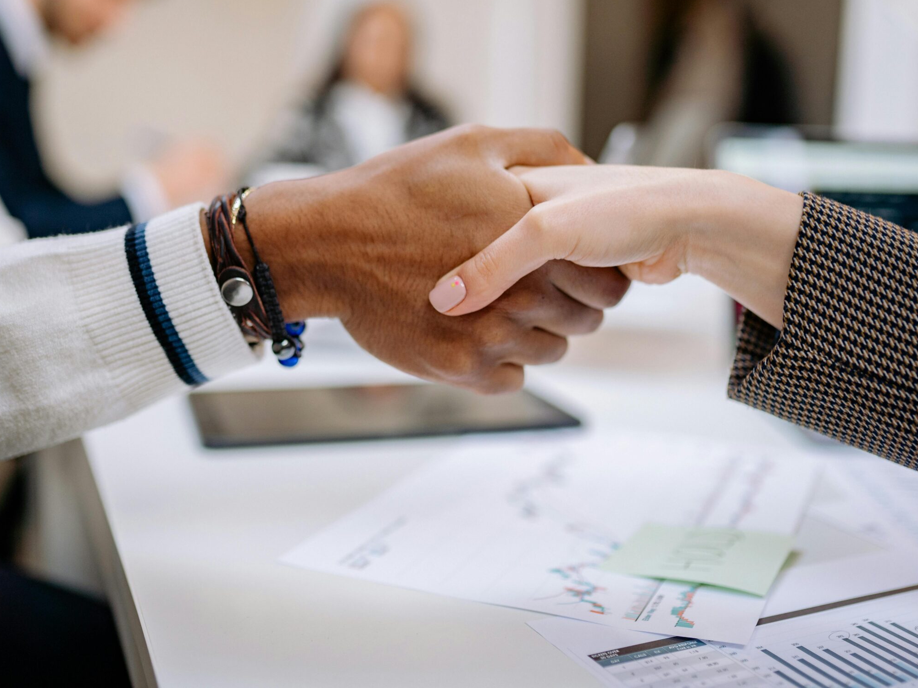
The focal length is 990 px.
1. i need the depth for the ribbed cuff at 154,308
18.4 inches.
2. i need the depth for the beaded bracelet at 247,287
18.9 inches.
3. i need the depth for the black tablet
25.8 inches.
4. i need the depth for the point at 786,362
17.0 inches.
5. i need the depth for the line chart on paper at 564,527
19.3 inches.
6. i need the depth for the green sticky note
17.9 inches.
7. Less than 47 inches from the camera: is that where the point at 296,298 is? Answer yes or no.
Yes.
